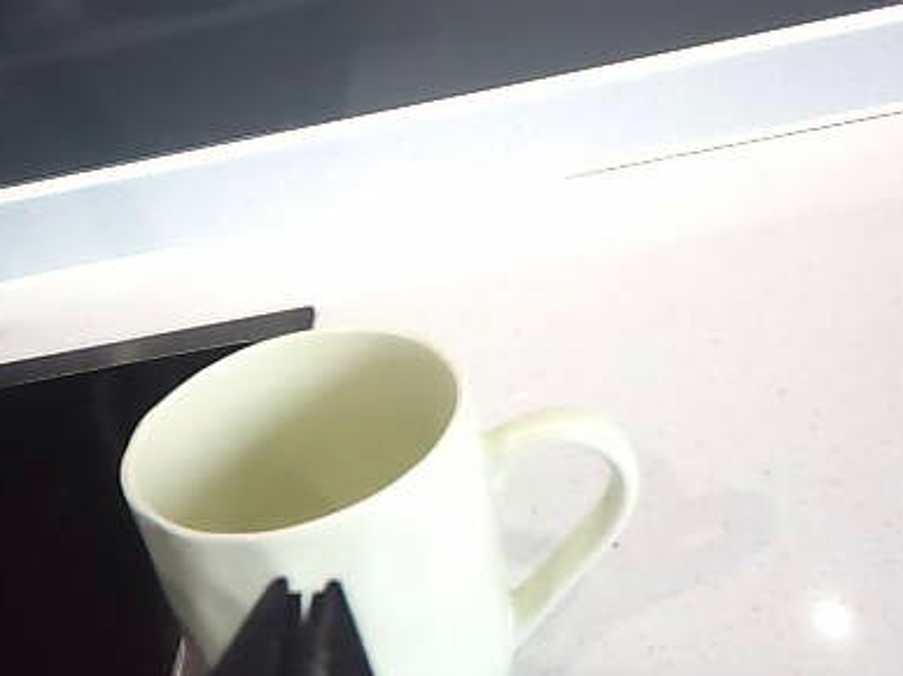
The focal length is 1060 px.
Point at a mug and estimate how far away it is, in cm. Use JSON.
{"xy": [320, 455], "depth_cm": 30.8}
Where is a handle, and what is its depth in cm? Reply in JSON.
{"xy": [561, 425], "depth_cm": 26.4}
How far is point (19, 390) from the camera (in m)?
0.500
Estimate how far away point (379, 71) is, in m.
0.596
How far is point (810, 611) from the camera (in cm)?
29.2
